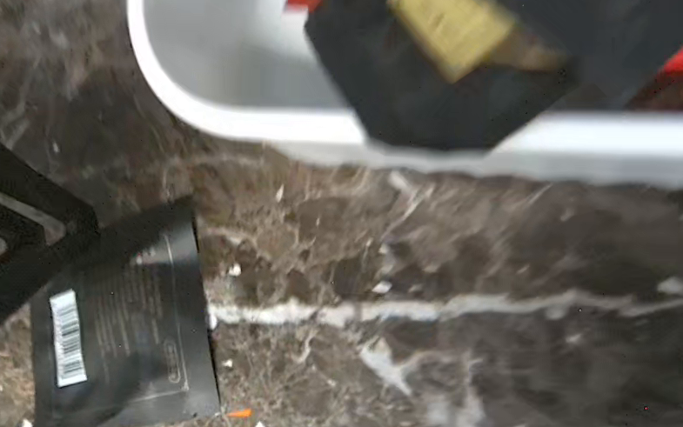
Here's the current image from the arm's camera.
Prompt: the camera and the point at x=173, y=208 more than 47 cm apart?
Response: Nope

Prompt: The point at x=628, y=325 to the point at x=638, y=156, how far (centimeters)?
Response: 6.9 cm

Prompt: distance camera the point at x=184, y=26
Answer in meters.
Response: 0.178 m

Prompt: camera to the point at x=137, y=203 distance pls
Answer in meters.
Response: 0.234 m

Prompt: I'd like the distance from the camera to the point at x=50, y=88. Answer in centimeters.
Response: 26.5 cm

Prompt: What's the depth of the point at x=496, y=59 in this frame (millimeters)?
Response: 130 mm

